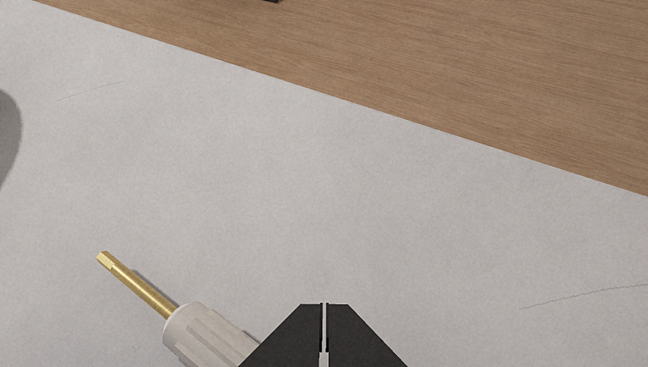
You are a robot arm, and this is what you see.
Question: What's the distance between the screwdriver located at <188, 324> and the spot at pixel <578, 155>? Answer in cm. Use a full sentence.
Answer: The real-world distance between the screwdriver located at <188, 324> and the spot at pixel <578, 155> is approximately 101.5 centimeters.

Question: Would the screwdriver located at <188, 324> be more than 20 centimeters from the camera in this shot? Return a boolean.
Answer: false

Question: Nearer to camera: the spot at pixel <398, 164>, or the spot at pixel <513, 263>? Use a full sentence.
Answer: When the spot at pixel <398, 164> and the spot at pixel <513, 263> are compared by distance to the camera, the closer is the spot at pixel <513, 263>.

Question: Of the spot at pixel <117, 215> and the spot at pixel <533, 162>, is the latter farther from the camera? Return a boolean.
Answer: false

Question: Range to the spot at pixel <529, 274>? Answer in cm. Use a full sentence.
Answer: From the viewpoint of this photo, the spot at pixel <529, 274> is 14.9 centimeters away.

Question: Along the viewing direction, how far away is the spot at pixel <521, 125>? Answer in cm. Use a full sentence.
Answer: The depth of the spot at pixel <521, 125> is 100.9 centimeters.

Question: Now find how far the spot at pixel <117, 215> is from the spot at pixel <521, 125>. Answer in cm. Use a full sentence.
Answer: The distance from the spot at pixel <521, 125> to the spot at pixel <117, 215> is 99.7 centimeters.

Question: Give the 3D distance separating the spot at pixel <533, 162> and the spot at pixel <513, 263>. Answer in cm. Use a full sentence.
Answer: The Euclidean distance from the spot at pixel <533, 162> to the spot at pixel <513, 263> measures 4.1 centimeters.

